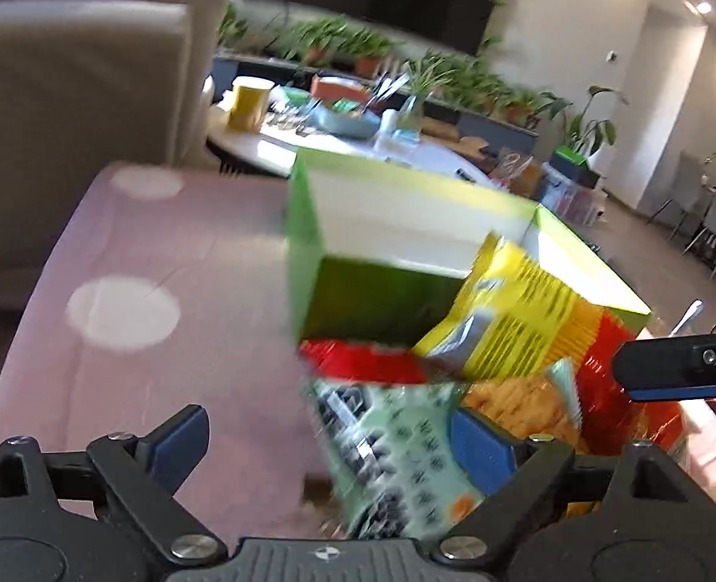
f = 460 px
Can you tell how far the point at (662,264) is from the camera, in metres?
Approximately 3.04m.
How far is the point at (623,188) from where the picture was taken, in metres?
Looks like 4.00m.
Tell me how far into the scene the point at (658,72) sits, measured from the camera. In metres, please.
The camera is 3.23m from the point at (658,72).
